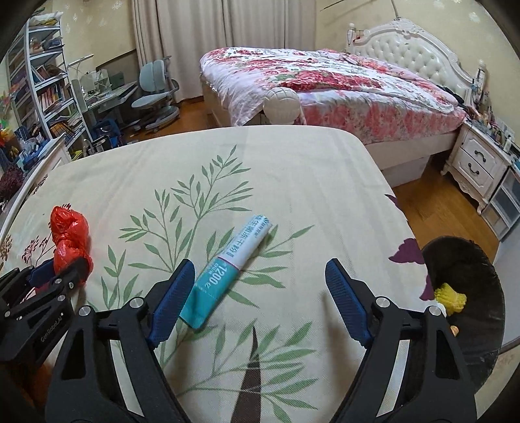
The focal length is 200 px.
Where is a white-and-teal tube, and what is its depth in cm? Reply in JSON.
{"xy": [214, 281], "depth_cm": 12.1}
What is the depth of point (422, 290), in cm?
11.3
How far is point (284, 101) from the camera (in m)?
0.408
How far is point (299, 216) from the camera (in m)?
0.166
